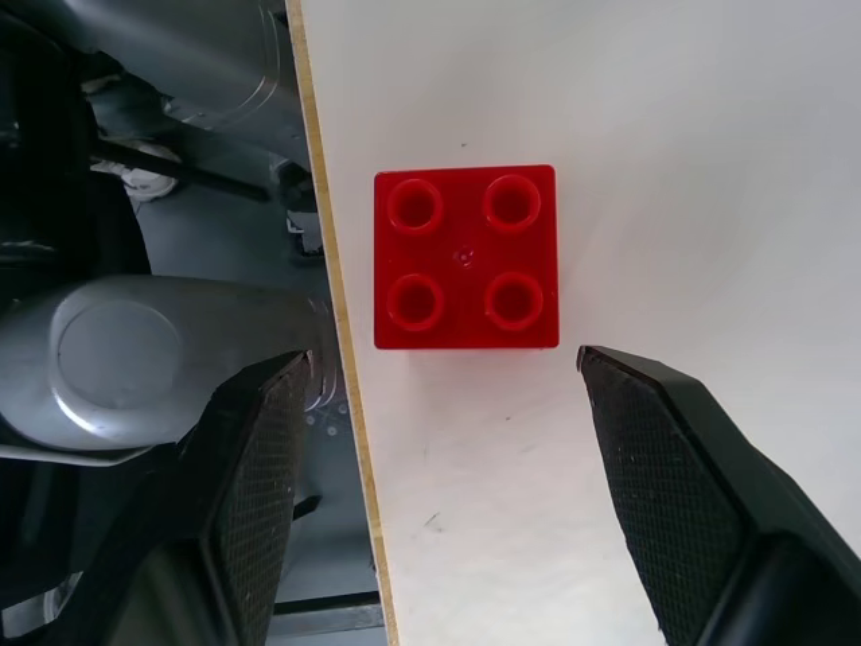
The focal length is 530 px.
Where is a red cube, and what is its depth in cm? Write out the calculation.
Location: (464, 236)
Edges: (374, 257), (556, 257)
Size in pixels = 556 - 374 = 182 px
Physical size ≈ 3.4 cm
Depth = focal length · physical size / size in pixels = 530 · 3.4 / 182 = 9.9 cm
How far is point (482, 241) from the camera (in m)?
0.099
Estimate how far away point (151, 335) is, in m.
0.249
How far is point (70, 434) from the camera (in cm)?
24.0
